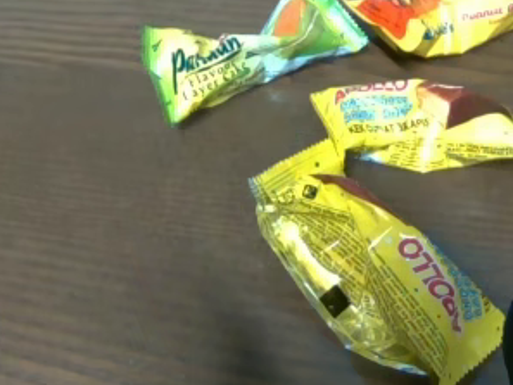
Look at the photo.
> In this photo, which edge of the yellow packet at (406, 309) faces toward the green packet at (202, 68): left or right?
left
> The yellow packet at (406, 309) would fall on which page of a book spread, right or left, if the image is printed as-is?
right
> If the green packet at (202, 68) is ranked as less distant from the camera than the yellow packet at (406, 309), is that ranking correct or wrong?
wrong
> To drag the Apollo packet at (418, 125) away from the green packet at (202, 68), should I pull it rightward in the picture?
yes
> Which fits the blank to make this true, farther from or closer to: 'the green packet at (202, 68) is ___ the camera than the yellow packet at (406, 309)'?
farther from
